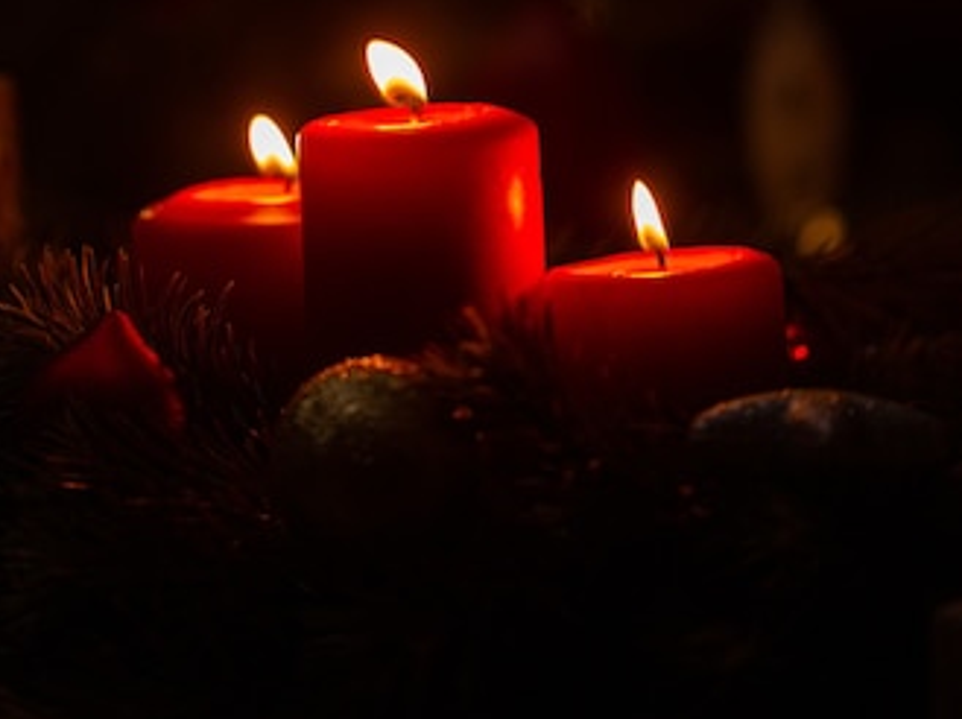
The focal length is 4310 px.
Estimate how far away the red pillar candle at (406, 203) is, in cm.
115.9
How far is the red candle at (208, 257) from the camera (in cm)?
120.9
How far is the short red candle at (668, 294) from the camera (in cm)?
113.0
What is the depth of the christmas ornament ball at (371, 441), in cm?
106.1
